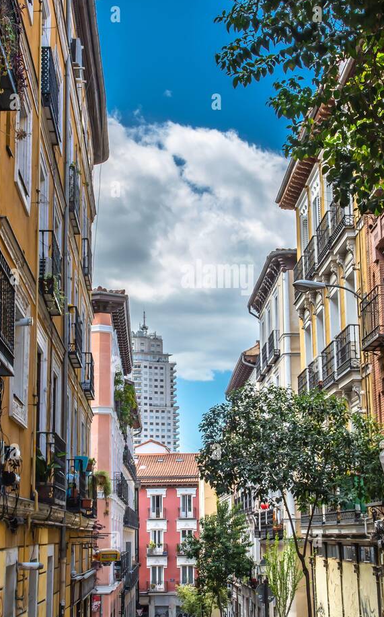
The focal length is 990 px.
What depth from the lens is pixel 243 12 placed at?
11.5 meters

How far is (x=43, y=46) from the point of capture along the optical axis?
63.9 feet

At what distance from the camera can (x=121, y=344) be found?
173ft

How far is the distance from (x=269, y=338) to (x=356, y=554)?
21937 millimetres

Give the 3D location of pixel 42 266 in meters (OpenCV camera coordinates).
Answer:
(-2.70, -0.76, 17.92)

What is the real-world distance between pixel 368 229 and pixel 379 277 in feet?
6.14

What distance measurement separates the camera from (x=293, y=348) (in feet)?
144

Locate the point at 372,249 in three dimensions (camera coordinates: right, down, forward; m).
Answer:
(4.85, -1.59, 26.45)

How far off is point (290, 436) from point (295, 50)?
1434cm

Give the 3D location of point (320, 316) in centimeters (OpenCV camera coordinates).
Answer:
(463, 29, 3555)

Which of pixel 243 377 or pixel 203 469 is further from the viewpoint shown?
pixel 243 377

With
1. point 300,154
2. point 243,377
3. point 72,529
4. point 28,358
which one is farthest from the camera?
point 243,377

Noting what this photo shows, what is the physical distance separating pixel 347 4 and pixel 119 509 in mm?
42053

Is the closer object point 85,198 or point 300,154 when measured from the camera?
point 300,154

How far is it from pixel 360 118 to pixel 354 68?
15.5m

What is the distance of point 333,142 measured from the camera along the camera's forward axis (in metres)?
12.1

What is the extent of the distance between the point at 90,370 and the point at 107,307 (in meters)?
14.5

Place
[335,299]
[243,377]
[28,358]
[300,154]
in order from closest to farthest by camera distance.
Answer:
[300,154], [28,358], [335,299], [243,377]

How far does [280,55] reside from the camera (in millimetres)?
11791

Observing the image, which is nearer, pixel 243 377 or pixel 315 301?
pixel 315 301

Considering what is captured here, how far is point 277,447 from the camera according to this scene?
24.2 meters

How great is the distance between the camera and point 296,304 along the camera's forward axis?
129 feet

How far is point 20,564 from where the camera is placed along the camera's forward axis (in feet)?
45.6
